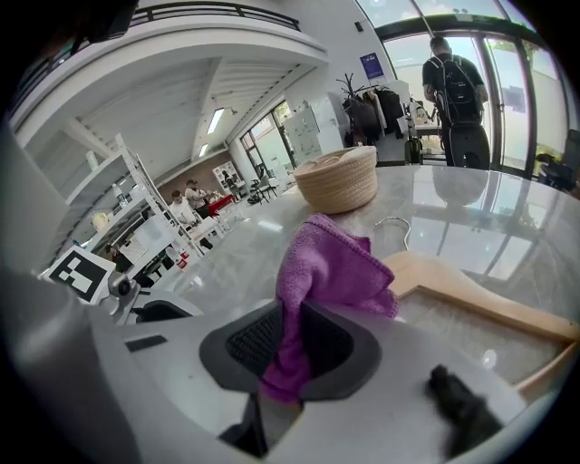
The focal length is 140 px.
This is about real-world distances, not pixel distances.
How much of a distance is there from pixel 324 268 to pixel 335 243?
21 millimetres

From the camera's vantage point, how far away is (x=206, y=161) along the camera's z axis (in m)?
4.459

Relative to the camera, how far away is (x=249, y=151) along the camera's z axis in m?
4.842

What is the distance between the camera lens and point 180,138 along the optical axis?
2540mm

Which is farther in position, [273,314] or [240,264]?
[240,264]

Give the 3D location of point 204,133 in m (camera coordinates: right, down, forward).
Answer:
(-2.626, -2.876, 3.082)

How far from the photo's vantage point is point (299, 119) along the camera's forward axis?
2359 millimetres

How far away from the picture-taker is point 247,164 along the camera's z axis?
4.914 meters

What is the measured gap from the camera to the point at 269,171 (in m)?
4.840

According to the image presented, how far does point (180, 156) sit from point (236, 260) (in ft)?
18.377

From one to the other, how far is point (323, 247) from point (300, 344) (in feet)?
0.256

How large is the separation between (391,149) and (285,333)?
9.870 feet

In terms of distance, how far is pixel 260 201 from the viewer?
14.546 ft

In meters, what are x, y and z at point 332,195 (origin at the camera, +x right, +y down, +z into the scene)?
(0.069, -0.065, 0.235)

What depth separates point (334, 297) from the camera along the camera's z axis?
98 mm

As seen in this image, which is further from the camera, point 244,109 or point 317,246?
point 244,109

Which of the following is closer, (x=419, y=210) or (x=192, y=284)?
(x=419, y=210)

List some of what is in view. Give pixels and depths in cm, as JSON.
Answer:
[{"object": "purple cloth", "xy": [331, 263], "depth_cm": 10.1}]
